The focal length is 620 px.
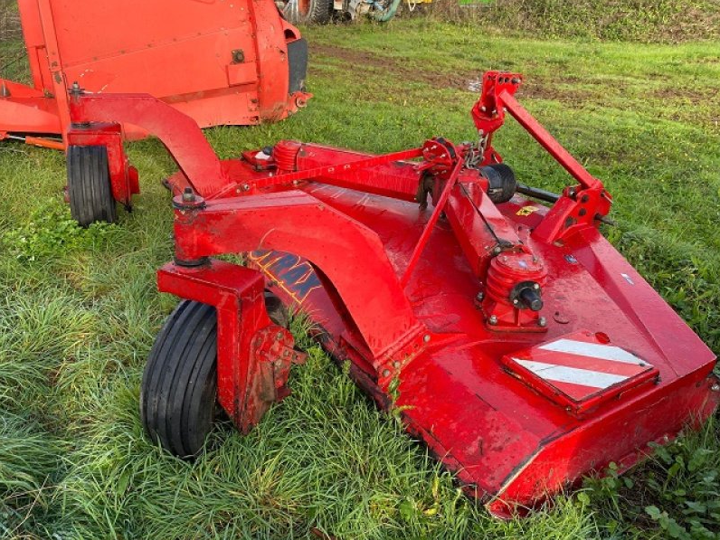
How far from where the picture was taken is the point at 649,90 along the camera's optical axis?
8.29m

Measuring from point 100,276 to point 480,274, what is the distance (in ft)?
6.64

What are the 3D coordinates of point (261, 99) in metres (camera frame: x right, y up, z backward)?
(-0.85, 1.47, -5.35)

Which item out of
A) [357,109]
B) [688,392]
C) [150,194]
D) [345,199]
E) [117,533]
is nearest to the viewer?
[117,533]

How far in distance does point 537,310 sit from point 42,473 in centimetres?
186

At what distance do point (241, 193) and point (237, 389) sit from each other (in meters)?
1.36

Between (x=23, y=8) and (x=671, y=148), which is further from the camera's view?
(x=671, y=148)

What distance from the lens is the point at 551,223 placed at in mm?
3205

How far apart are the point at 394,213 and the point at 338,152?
536mm

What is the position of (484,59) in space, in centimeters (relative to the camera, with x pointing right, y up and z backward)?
(197, 333, -981)

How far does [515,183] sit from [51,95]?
387 centimetres

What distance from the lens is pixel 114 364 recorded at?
2680mm

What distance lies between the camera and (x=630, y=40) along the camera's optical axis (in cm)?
1141

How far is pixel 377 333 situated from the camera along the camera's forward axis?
88.0 inches

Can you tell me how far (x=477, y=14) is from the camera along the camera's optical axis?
1290 centimetres

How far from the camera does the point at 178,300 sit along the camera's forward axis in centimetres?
310

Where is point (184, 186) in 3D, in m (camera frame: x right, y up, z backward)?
(-1.12, 0.53, -3.94)

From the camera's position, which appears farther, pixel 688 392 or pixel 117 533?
pixel 688 392

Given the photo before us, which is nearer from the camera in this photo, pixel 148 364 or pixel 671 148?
pixel 148 364

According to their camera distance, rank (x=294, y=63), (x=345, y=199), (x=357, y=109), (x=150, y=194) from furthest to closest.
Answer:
(x=357, y=109) → (x=294, y=63) → (x=150, y=194) → (x=345, y=199)

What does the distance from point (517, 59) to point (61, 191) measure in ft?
25.2

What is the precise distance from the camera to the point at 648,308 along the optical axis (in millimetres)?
2727

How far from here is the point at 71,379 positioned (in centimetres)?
256
